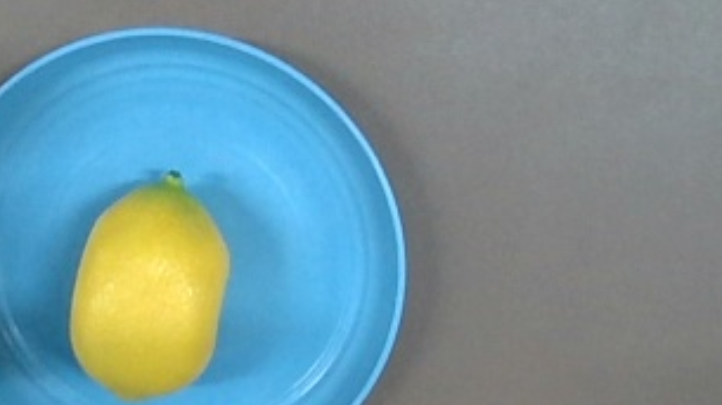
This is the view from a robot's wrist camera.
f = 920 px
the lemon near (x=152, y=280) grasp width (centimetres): 5.5
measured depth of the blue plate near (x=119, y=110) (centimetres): 38.0
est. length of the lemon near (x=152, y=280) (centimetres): 9.2
